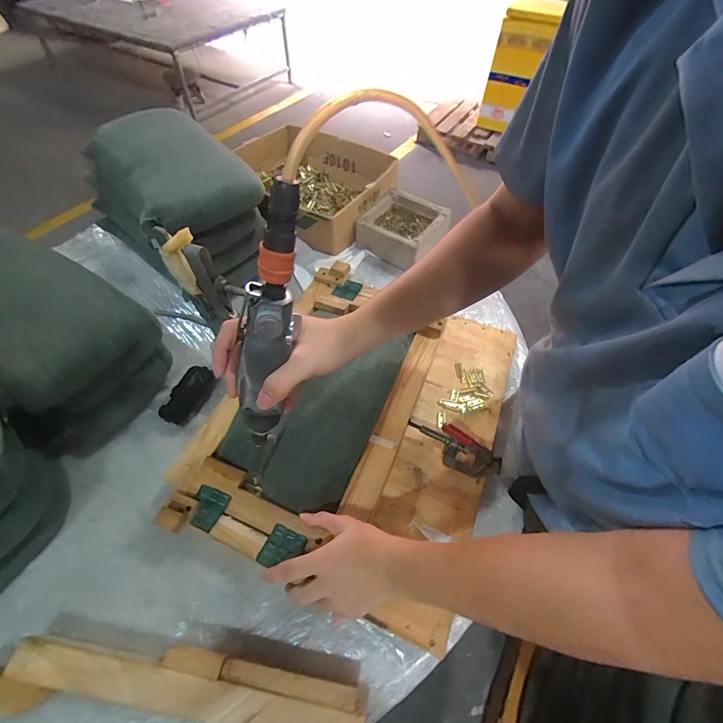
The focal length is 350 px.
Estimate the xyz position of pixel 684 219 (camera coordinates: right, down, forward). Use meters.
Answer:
(0.165, -0.073, 0.181)

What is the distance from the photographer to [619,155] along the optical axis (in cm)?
22.3

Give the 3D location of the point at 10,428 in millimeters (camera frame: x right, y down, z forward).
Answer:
(-455, 87, 461)

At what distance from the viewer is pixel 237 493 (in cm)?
48.6

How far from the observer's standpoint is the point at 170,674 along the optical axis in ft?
1.322

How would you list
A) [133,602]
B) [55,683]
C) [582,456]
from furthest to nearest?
[133,602] → [55,683] → [582,456]

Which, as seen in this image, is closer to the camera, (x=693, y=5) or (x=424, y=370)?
(x=693, y=5)

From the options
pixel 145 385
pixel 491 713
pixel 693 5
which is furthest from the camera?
pixel 491 713

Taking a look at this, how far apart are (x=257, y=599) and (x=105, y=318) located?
44.7 centimetres

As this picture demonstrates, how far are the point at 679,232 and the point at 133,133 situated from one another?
0.863 meters

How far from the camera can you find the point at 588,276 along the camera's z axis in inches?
10.53

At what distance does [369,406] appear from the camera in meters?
0.553

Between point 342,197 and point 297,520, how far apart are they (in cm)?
78.4

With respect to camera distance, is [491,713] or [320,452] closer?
[320,452]

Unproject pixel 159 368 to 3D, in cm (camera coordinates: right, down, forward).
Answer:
(-35.2, 1.2, 61.9)

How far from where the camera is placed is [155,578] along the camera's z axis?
48.2 centimetres

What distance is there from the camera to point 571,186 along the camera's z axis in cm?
28.2

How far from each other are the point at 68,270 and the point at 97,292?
0.109 m

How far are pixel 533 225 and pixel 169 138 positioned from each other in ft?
2.266

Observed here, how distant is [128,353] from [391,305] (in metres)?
0.431

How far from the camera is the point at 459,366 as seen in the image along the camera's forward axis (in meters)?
0.663

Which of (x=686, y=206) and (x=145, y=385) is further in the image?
(x=145, y=385)

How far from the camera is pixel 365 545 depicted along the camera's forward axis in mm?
405
